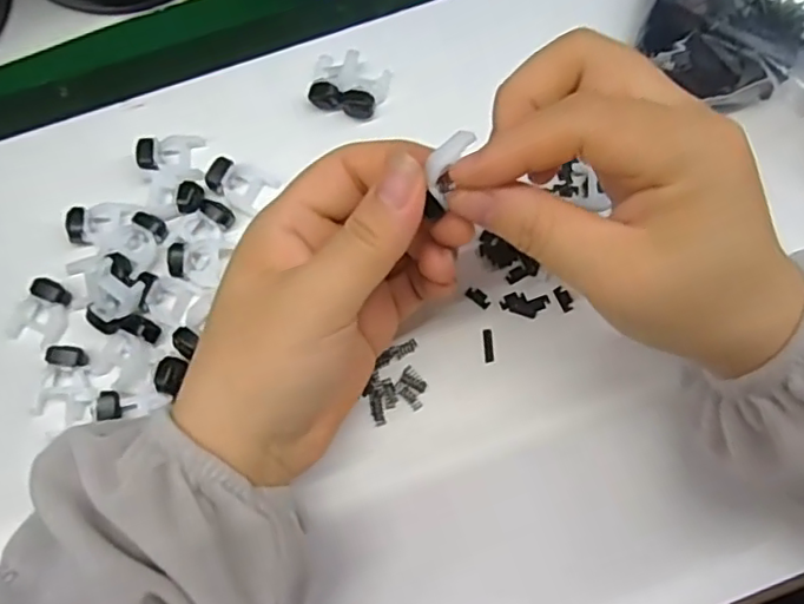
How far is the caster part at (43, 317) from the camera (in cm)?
30.0
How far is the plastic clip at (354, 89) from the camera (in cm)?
33.3
